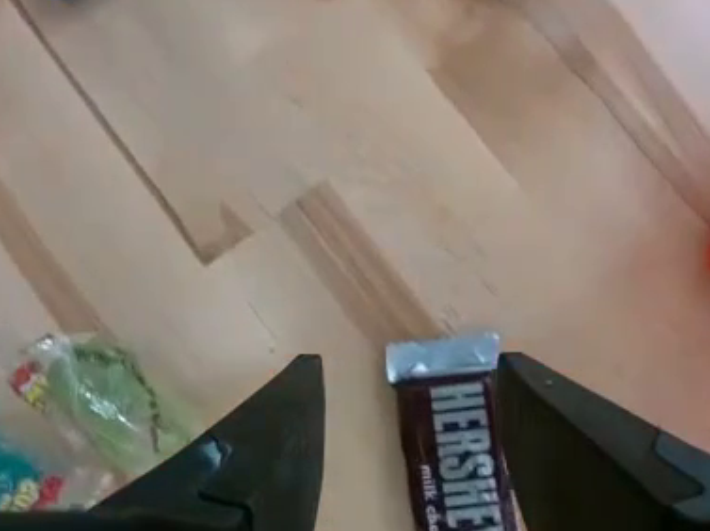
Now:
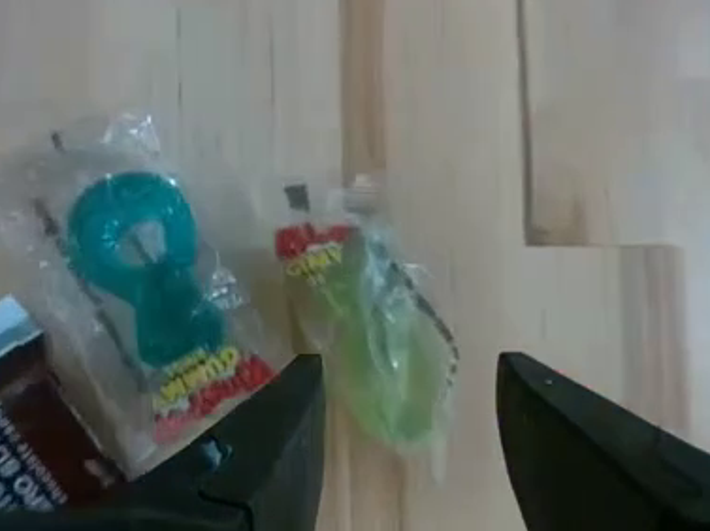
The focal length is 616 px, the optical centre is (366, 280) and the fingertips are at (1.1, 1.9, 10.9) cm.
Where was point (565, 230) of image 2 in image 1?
[226, 234]
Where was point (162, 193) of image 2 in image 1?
out of view
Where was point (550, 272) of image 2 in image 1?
[235, 270]
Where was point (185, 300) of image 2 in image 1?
out of view
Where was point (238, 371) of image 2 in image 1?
[41, 493]
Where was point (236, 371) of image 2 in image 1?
[40, 494]
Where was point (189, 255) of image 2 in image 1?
out of view
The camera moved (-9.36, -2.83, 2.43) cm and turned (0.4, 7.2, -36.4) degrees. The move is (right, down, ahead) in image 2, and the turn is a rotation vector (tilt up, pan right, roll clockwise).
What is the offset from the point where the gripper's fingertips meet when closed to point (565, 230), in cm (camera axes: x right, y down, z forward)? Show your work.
Same point in image 1: (226, 234)
Lens distortion: small
Corrected for the turn = (226, 234) rotated by (-0.4, -7.2, 36.4) degrees = (203, 136)
Disparity in x = 203 - 565 = -362 px
Pixels from centre = 203 - 366 = -163 px
Depth = (focal length * move right - pixels from centre * move ahead) / disparity = (616 * (-9.36) - (-163) * 2.43) / (-362) = (-5765.76 - (-396.09)) / (-362) = -5369.67 / (-362) = 14.8 cm
Right of the camera = (x - centre x) * depth / focal length = (565 - 366) * 14.8 / 616 = 4.8 cm
Down from the camera = (y - centre y) * depth / focal length = (230 - 280) * 14.8 / 616 = -1.2 cm
Offset = (right, down, depth) - fingertips = (4.8, -1.2, 14.8) - (1.1, 1.9, 10.9) = (3.7, -3.1, 3.9) cm
Between the fingers? no
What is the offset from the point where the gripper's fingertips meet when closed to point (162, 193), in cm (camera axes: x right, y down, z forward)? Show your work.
Same point in image 1: out of view, so can't triangulate
Depth by eye ≈ 12.3 cm
Right of the camera = (x - centre x) * depth / focal length = (162 - 366) * 12.3 / 616 = -4.1 cm
Down from the camera = (y - centre y) * depth / focal length = (193 - 280) * 12.3 / 616 = -1.7 cm
Offset = (right, down, depth) - fingertips = (-4.1, -1.7, 12.3) - (1.1, 1.9, 10.9) = (-5.2, -3.6, 1.4) cm
Between the fingers? no
